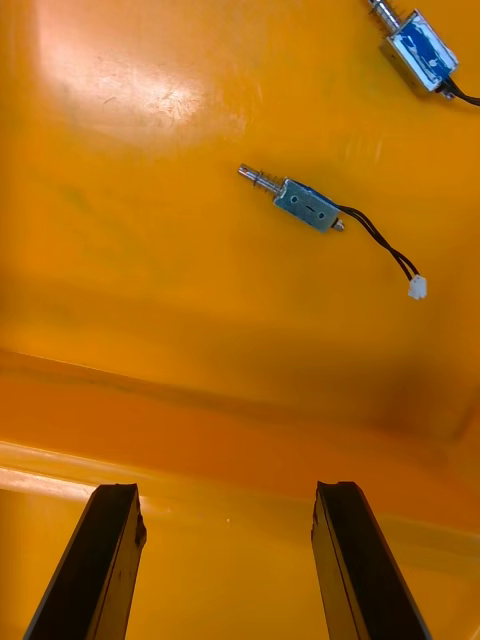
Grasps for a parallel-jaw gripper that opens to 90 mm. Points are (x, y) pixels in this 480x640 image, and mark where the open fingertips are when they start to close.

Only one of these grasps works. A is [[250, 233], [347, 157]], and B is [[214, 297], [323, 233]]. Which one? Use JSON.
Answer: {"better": "A", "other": "finger_hits_object"}

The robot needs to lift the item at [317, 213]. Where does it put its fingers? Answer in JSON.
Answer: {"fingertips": [[266, 225], [306, 157]]}

